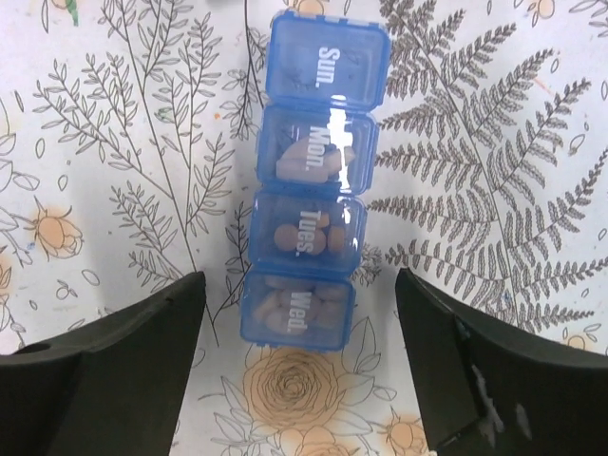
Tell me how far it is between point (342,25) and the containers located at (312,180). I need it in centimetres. approximately 5.1 cm
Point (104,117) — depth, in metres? approximately 0.144 m
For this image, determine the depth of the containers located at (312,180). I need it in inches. approximately 5.0 in
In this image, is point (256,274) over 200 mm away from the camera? no
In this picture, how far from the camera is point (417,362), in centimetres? approximately 12.4 cm
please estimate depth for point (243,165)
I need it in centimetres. approximately 14.8 cm
